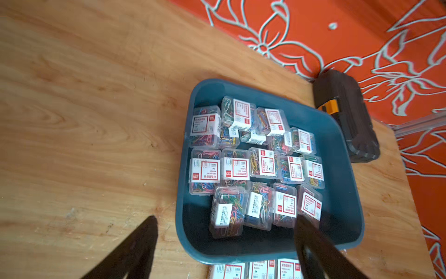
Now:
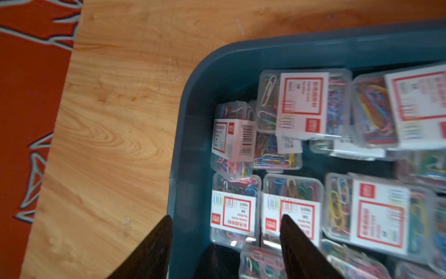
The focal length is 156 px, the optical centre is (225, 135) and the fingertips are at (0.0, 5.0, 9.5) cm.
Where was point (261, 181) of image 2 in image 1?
[221, 152]
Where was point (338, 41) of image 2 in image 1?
[253, 92]
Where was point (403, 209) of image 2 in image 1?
[273, 158]
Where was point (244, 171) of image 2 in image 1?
[216, 144]
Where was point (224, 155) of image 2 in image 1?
[205, 133]
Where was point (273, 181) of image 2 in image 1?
[226, 152]
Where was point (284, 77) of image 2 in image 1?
[234, 100]
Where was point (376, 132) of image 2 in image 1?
[263, 128]
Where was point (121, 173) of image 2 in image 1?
[69, 158]
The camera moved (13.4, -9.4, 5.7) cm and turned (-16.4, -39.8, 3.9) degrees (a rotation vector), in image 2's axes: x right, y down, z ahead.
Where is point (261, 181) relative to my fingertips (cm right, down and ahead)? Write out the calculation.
Match in image 1: (221, 152)
Lens distortion: small
Corrected for the turn = (221, 152) rotated by (16.4, 39.8, -3.9) degrees = (350, 99)
Parallax in x = 350 - 261 = 89 px
Pixels from centre = 350 - 225 = 125 px
Depth = (focal length * move right - pixels from centre * move ahead) / parallax = (156 * 13.4 - 125 * 5.7) / 89 = (2090.4 - 712.5) / 89 = 1377.9 / 89 = 15.5 cm
Right of the camera ≈ 3.6 cm
Down from the camera ≈ 4.3 cm
From the fingertips = (right, down, depth) - fingertips = (3.6, 4.3, 15.5) - (0.0, 5.0, 9.5) = (3.6, -0.7, 6.0) cm
Between the fingers? no
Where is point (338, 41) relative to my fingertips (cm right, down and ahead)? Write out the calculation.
Match in image 1: (253, 92)
Lens distortion: small
Corrected for the turn = (253, 92) rotated by (16.4, 39.8, -3.9) degrees = (428, -18)
Parallax in x = 428 - 338 = 90 px
Pixels from centre = 428 - 225 = 203 px
Depth = (focal length * move right - pixels from centre * move ahead) / parallax = (156 * 13.4 - 203 * 5.7) / 90 = (2090.4 - 1157.1) / 90 = 933.3 / 90 = 10.4 cm
Right of the camera ≈ 7.5 cm
Down from the camera ≈ -5.9 cm
From the fingertips = (right, down, depth) - fingertips = (7.5, -5.9, 10.4) - (0.0, 5.0, 9.5) = (7.5, -10.9, 0.9) cm
Between the fingers? no
